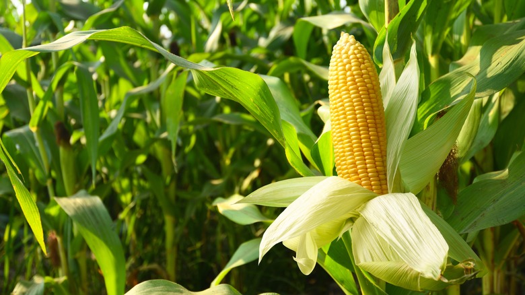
Q: How wide does the corn cob measure?
A: 3 cm
B: 2 cm
C: 6 cm
D: 1 cm
A: C
Q: What's the camera depth reading for the corn cob?
A: 81 cm
B: 175 cm
C: 38 cm
D: 17 cm
A: A
Q: How far does the plant stem located at (488, 260) lie from the point of view of this shot?
A: 71 cm
B: 111 cm
A: B
Q: What is the Euclidean distance between the plant stem located at (488, 260) and the corn cob located at (357, 116)?
A: 41 cm
B: 22 cm
C: 11 cm
A: A
